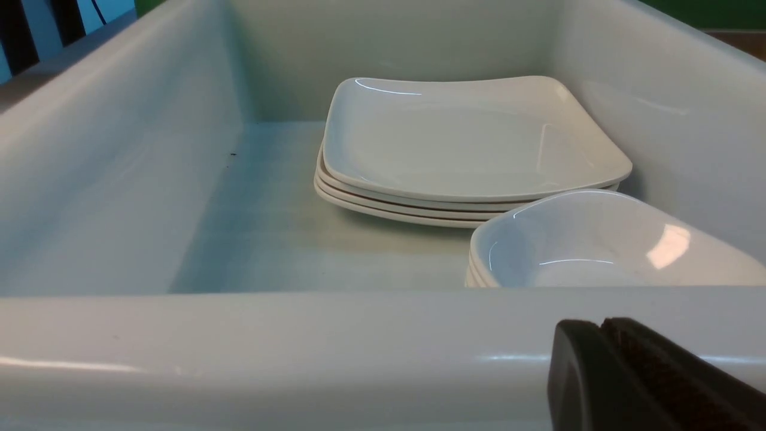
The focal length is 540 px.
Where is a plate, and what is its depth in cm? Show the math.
Position in the image: (477, 141)
Opposite edges: (324, 141), (608, 138)
Apparent size = √((608 - 324)² + (141 - 138)²) = 284 px
Physical size ≈ 23.4 cm
Distance = focal length · physical size / apparent size = 540 · 23.4 / 284 = 44.5 cm
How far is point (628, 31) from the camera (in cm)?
43.1
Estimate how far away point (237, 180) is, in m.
0.487
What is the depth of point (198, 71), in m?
0.443
